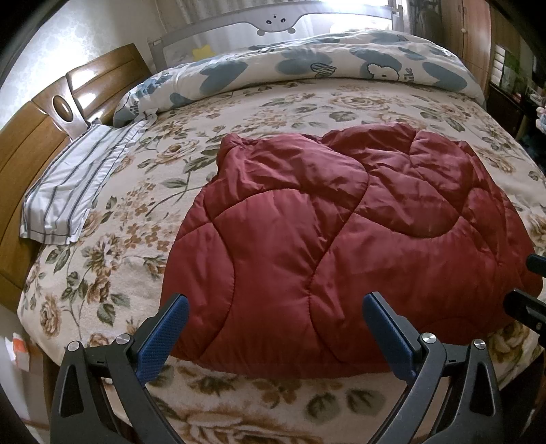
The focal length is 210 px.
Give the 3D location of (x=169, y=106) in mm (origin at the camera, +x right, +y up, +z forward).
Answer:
(-489, 591, 773)

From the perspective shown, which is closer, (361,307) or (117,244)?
(361,307)

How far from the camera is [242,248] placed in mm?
195

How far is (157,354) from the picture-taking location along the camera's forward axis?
72 mm

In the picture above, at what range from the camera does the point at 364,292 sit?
0.152 meters

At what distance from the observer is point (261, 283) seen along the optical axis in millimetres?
173

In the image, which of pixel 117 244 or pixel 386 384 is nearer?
pixel 386 384

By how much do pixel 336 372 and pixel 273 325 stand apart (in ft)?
0.231

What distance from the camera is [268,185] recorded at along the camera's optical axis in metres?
0.238

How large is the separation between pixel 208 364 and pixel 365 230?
191mm

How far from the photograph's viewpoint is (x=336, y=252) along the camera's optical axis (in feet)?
0.579

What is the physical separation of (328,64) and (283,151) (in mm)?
714

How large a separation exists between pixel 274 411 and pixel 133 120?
1205 mm

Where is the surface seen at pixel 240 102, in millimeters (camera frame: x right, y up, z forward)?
(-126, 476, 665)

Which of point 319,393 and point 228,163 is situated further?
point 228,163

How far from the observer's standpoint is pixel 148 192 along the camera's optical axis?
45.3 centimetres

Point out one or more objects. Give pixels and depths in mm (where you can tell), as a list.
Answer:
- grey bed rail [280, 24]
- dark red quilted padded garment [341, 239]: 182 mm
- flowered bedspread [143, 191]: 462 mm
- wooden headboard [41, 136]
- striped grey-and-white pillowcase [75, 191]

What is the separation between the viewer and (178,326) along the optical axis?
98 mm
